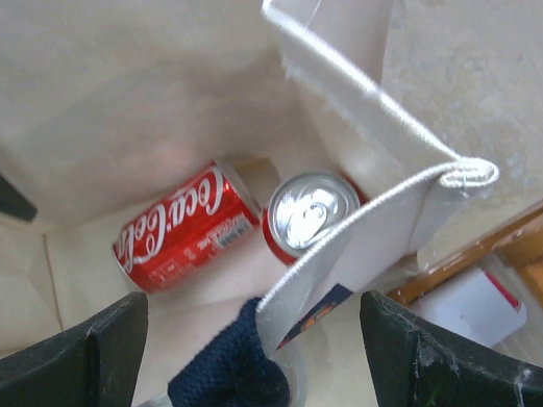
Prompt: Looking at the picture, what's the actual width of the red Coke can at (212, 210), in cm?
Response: Around 6.0 centimeters

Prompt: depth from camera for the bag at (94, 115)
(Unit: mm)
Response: Around 254 millimeters

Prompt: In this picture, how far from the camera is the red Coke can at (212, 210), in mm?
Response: Around 304 millimeters

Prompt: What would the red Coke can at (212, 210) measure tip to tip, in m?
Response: Around 0.111 meters

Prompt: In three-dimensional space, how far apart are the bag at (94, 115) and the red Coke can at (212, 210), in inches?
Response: Around 4.0 inches

